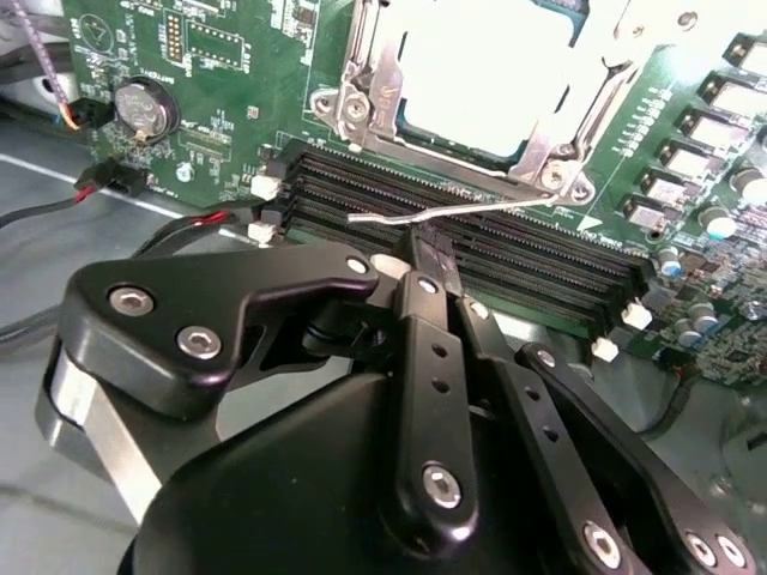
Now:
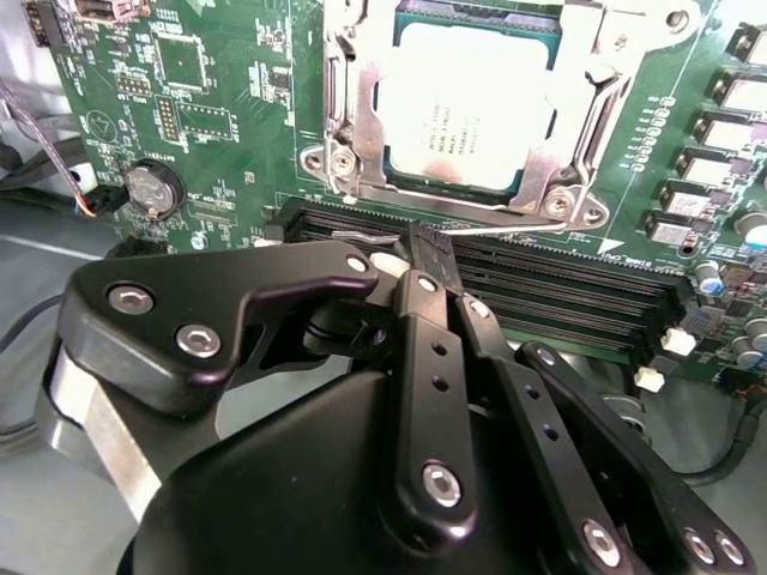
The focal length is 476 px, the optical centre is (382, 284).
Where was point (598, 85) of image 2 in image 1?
[610, 69]
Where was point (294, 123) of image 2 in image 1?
[310, 63]
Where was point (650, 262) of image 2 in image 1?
[621, 243]
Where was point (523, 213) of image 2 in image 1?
[519, 183]
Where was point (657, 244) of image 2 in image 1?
[631, 226]
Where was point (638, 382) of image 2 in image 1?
[594, 351]
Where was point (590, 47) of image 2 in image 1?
[611, 31]
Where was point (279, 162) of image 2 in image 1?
[288, 100]
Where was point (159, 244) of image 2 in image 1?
[140, 172]
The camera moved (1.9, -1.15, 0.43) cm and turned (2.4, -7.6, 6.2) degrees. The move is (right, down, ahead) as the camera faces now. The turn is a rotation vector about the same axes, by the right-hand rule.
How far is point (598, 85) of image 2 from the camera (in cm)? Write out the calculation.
Match in image 1: (610, 69)
Lens distortion: small
Corrected for the turn = (610, 69) rotated by (-2.4, 7.6, -6.2) degrees = (662, 50)
Disparity in x = 662 − 598 = 64 px
Pixels from centre = 662 − 382 = 280 px
Depth = (focal length × move right − pixels from centre × move ahead) / disparity = (476 × 1.9 − 280 × 0.43) / 64 = (904.4 − 120.4) / 64 = 784 / 64 = 12.2 cm
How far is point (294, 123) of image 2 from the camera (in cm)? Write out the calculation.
Match in image 1: (310, 63)
Lens distortion: small
Corrected for the turn = (310, 63) rotated by (-2.4, 7.6, -6.2) degrees = (353, 95)
Disparity in x = 353 − 294 = 59 px
Pixels from centre = 353 − 382 = -29 px
Depth = (focal length × move right − pixels from centre × move ahead) / disparity = (476 × 1.9 − (-29) × 0.43) / 59 = (904.4 − (-12.47)) / 59 = 916.87 / 59 = 15.5 cm
